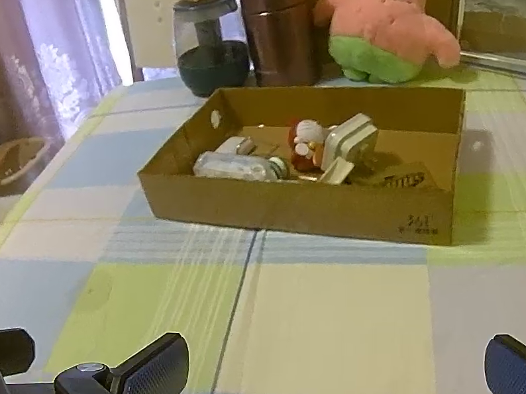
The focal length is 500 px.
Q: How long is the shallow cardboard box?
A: about 13.6 in
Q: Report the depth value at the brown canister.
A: about 27.8 in
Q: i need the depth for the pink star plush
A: about 26.2 in
